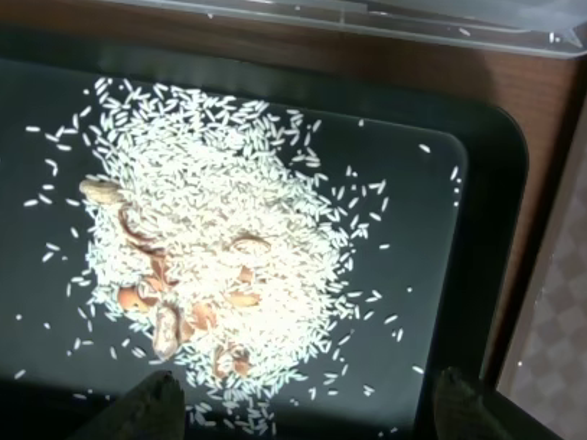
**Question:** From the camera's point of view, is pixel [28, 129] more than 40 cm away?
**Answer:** nope

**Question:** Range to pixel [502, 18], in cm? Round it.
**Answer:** 21 cm

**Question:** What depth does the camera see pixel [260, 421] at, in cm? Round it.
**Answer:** 24 cm

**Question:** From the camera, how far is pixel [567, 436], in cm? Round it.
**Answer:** 24 cm

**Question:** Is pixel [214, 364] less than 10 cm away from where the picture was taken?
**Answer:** nope

